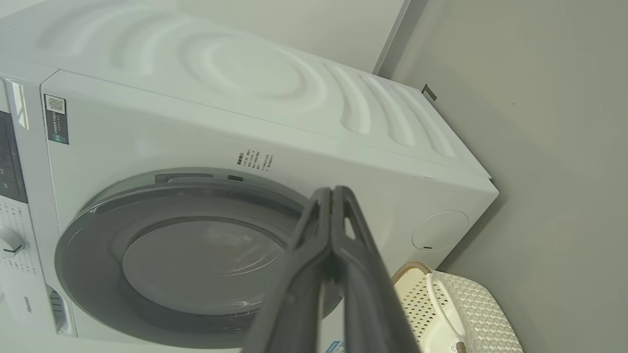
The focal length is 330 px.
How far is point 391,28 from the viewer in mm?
1007

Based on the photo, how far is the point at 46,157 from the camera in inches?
16.47

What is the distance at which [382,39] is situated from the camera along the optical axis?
1027 millimetres

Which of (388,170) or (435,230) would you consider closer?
(388,170)

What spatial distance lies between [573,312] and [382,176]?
323 mm

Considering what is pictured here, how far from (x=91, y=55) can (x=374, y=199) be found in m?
0.439

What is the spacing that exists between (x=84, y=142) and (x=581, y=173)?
67.8 centimetres

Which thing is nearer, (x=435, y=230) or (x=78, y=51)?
(x=78, y=51)

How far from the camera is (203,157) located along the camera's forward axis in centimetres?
44.3

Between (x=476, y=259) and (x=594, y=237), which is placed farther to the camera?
(x=476, y=259)

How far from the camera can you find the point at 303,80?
580 mm

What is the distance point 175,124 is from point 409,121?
0.400 metres

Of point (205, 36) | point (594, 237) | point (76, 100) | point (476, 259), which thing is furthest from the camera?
point (476, 259)

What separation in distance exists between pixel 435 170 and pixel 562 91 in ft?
0.831

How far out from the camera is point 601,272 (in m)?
0.421

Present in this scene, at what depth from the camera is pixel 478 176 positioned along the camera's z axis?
0.555 metres

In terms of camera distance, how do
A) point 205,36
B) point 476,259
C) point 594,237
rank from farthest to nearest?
point 476,259 → point 205,36 → point 594,237

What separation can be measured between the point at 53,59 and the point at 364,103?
17.64 inches

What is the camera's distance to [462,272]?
0.667 meters

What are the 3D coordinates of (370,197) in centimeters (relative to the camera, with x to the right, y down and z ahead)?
(9.0, 3.3, 53.2)

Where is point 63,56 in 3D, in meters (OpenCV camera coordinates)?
(-0.305, -0.146, 0.412)

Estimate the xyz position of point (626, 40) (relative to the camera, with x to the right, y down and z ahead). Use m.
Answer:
(0.443, -0.191, 0.423)

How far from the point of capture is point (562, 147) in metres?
0.511
